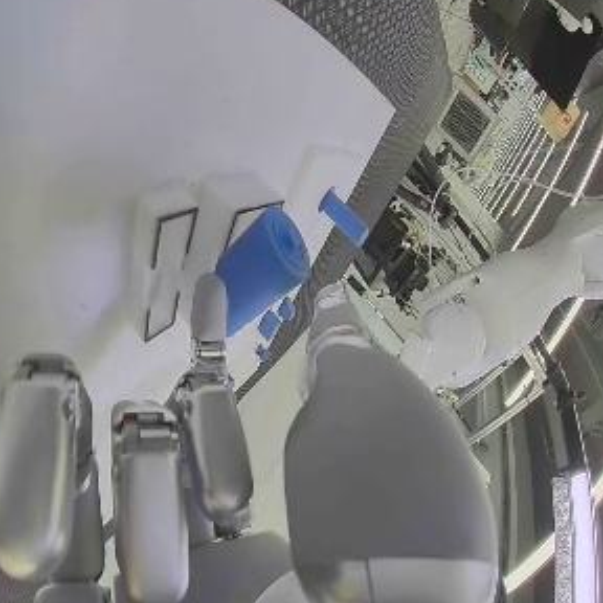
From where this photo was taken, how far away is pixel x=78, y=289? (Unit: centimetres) ~8.0 cm
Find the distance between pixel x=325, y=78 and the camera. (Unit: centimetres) ~14.5 cm
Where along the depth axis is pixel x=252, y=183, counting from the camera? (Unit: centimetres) ~13.4 cm
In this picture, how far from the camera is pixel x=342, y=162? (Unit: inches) ~9.3 in
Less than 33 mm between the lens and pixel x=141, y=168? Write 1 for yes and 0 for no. 0
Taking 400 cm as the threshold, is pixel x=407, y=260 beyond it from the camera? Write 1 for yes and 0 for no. 0
